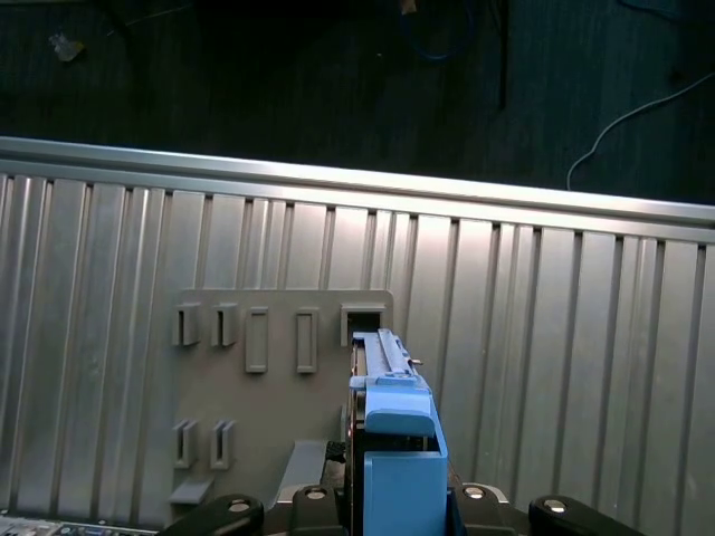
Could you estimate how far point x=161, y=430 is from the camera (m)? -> Approx. 0.42 m.
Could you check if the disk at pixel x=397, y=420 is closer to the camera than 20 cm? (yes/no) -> Yes.
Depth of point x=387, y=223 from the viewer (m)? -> Approx. 0.42 m.
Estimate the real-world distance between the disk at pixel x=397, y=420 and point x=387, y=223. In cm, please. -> Approx. 32 cm.
